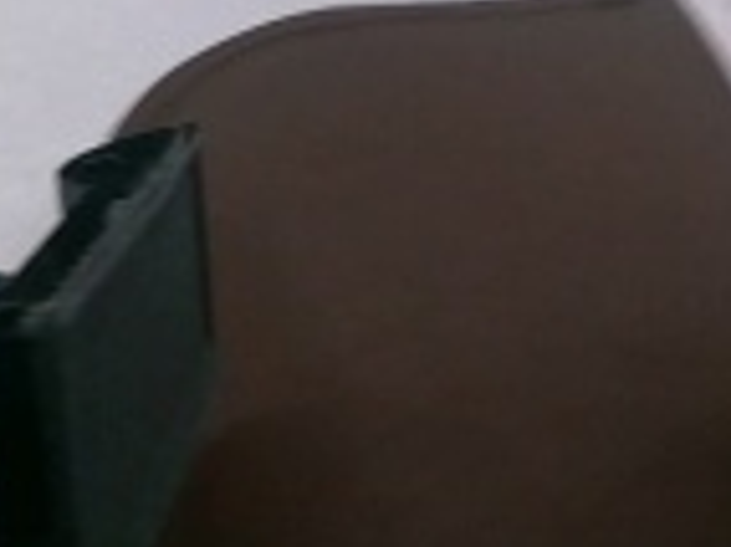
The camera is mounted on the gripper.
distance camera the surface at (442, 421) approximately 13.1 cm
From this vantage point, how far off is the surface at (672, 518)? approximately 12.3 cm
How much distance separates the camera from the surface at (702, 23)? approximately 18.1 cm
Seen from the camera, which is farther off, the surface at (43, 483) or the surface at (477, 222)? the surface at (477, 222)
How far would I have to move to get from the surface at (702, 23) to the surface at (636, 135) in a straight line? approximately 3.1 cm
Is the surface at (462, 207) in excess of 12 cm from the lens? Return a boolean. true
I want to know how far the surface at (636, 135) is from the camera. approximately 16.5 cm
